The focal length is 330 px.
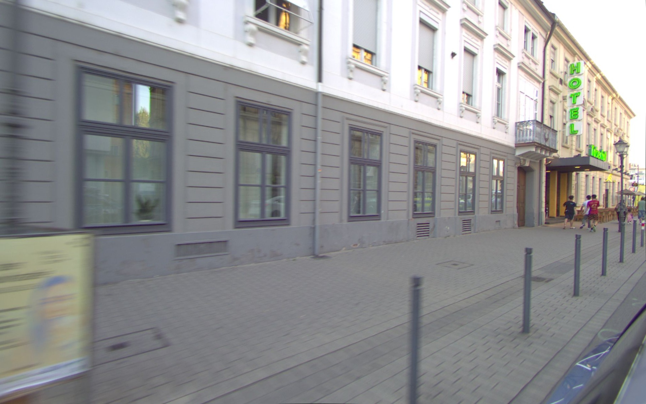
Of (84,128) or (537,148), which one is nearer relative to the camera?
(84,128)

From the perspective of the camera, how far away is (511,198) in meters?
16.1

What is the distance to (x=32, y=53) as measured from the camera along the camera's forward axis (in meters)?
1.94

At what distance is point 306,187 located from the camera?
7.82 metres

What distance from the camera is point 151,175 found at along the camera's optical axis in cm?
620

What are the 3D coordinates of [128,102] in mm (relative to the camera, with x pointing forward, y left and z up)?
(5752, 3278, 1581)

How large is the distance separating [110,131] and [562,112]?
24.9 metres

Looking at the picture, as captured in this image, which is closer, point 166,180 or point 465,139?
point 166,180

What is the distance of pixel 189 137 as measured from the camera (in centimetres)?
603

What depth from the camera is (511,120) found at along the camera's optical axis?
15.8 metres

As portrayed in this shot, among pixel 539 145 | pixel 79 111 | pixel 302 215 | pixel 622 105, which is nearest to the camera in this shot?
pixel 79 111

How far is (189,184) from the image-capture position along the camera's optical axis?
238 inches

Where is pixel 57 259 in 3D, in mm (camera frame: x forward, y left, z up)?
(4826, 3771, -852)

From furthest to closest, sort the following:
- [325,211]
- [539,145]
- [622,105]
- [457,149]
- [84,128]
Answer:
[622,105] > [539,145] > [457,149] > [325,211] > [84,128]

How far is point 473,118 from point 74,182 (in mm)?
13089

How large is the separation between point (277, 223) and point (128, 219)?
2.87m

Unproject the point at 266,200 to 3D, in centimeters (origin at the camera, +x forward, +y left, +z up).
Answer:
(713, 112, -5)

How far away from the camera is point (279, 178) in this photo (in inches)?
318

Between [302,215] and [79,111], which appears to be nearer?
[79,111]

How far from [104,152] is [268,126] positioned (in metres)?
3.23

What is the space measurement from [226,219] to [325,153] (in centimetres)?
299

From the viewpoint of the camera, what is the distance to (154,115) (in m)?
6.20

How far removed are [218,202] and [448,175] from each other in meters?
8.79
